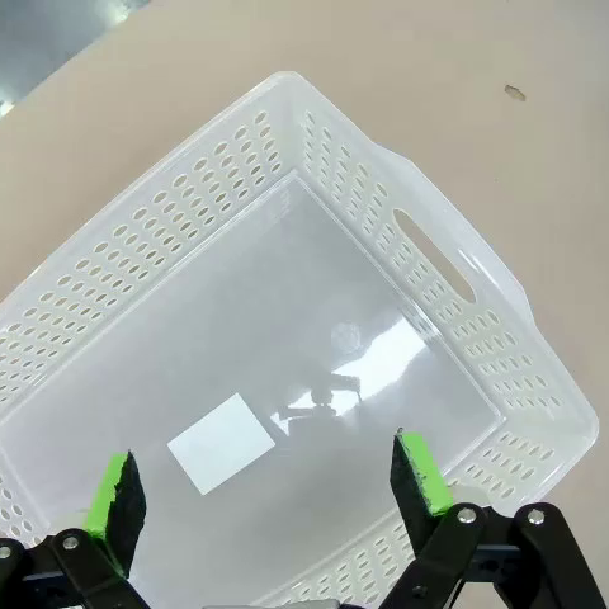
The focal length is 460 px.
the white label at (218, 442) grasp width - 35 millimeters.
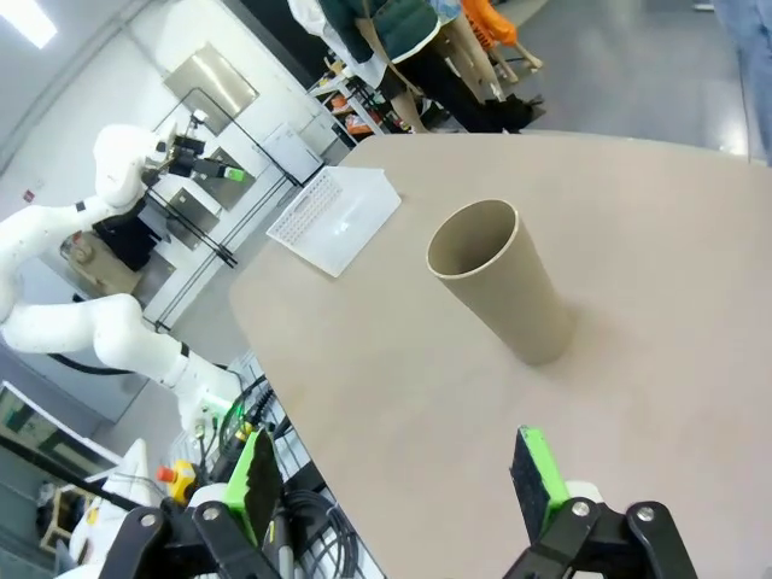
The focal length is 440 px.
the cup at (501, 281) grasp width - 71 millimeters.
